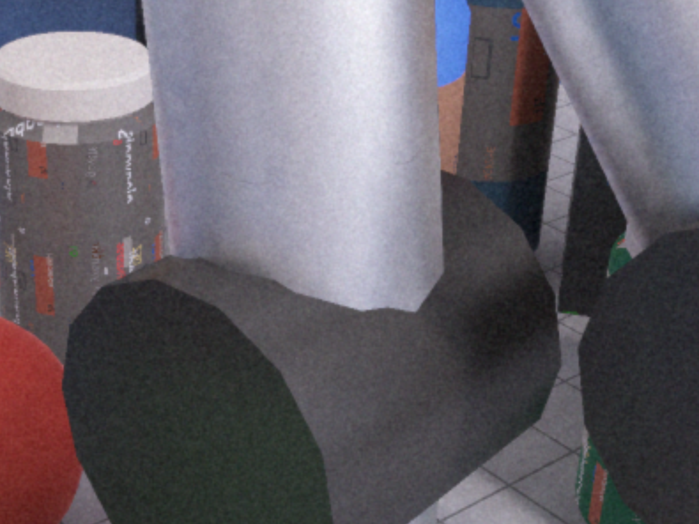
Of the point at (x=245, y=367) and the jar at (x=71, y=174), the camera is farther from the jar at (x=71, y=174).
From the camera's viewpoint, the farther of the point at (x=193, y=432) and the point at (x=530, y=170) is the point at (x=530, y=170).
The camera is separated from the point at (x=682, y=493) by 0.26 m.
